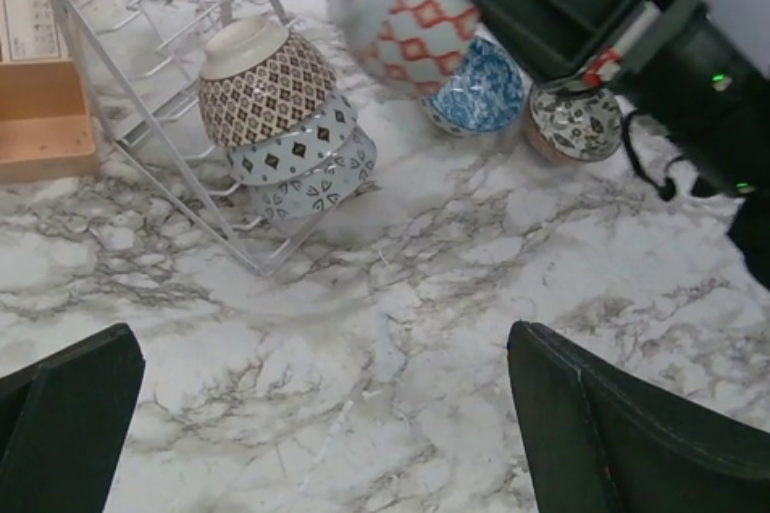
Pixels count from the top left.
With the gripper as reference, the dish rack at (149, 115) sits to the left.
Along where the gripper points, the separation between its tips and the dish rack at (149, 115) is 30.8 centimetres.
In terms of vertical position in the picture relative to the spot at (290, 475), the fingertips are further up.
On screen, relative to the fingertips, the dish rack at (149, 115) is higher.
